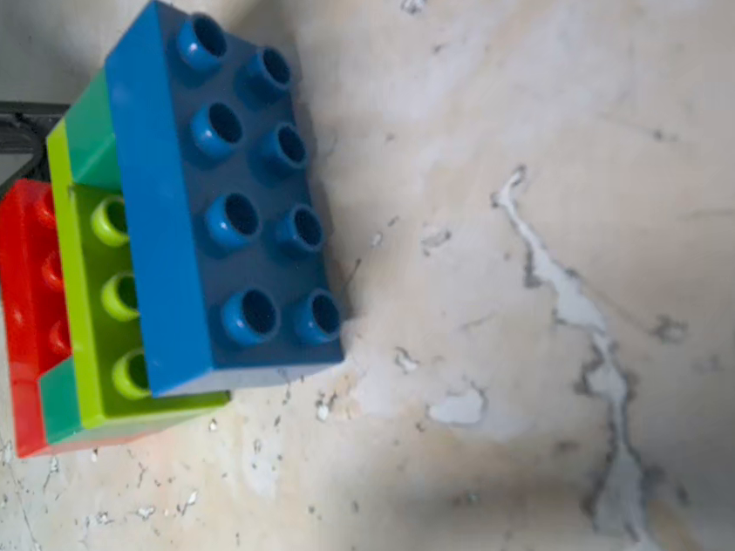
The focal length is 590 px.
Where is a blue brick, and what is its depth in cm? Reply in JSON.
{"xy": [241, 316], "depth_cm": 9.5}
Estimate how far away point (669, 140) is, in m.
0.075
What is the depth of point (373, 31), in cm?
10.8
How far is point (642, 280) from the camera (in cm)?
7.8
